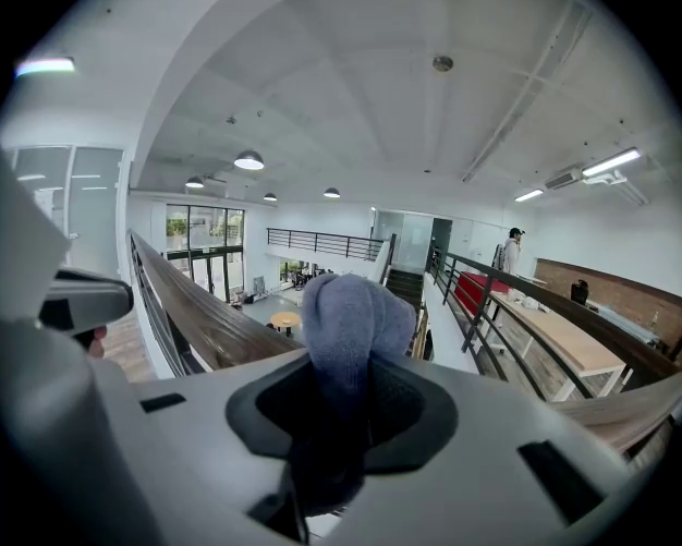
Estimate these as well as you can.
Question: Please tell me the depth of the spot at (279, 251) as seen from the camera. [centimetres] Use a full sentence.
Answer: The camera is separated from the spot at (279, 251) by 784.7 centimetres.

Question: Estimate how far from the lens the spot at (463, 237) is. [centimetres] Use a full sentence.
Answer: The spot at (463, 237) sits 518.5 centimetres from the camera.

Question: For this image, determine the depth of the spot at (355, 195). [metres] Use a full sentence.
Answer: From where the picture was taken, the spot at (355, 195) is about 5.751 metres away.

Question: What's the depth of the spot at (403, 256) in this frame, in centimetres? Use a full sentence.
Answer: In this image, the depth of the spot at (403, 256) is roughly 716.1 centimetres.

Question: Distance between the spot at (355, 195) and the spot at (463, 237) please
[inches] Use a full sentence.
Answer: The distance from the spot at (355, 195) to the spot at (463, 237) is 170.8 inches.

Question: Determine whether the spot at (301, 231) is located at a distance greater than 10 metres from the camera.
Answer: No

